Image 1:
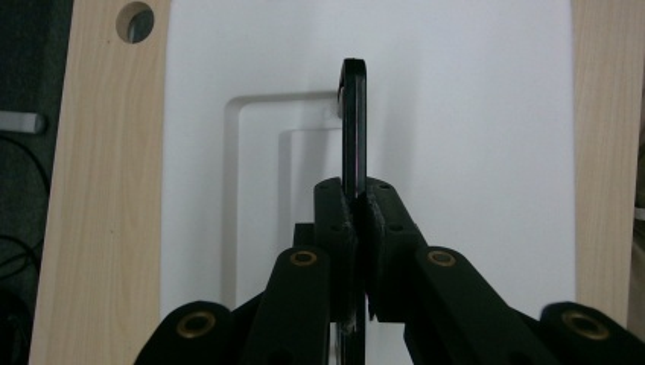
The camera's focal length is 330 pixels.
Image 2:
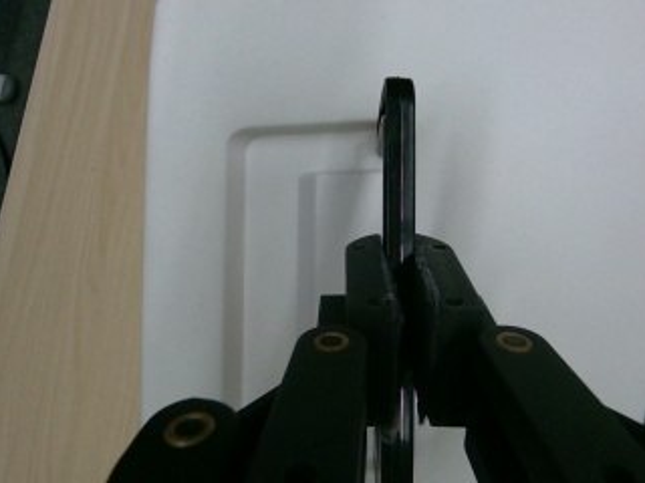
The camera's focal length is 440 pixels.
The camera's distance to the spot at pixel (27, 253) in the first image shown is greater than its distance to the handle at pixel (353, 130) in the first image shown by 1061 millimetres.
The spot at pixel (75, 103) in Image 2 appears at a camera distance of 423 millimetres.
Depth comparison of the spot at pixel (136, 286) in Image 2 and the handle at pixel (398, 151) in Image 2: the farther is the spot at pixel (136, 286) in Image 2.
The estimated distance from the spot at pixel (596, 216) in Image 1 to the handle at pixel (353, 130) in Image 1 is 303 millimetres.
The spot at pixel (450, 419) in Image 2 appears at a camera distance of 81 millimetres.
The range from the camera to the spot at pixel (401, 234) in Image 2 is 105 millimetres.
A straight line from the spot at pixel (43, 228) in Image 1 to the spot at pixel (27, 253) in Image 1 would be 105 millimetres long.
